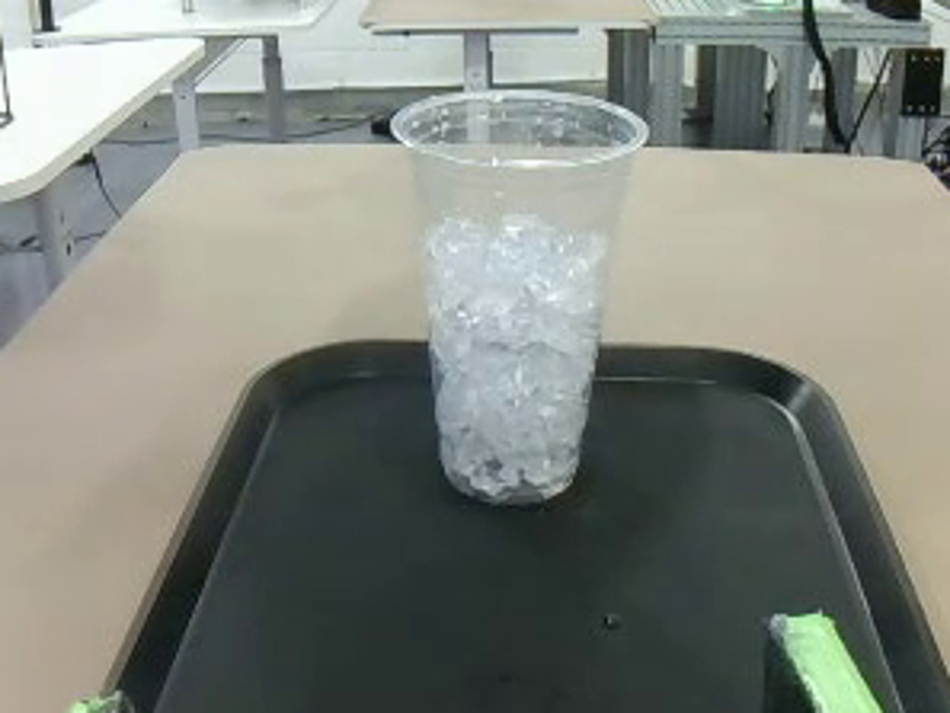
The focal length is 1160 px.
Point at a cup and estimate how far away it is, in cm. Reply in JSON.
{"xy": [519, 171], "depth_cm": 37.4}
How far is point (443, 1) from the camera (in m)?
2.279
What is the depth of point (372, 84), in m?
3.877
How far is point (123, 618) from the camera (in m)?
0.401
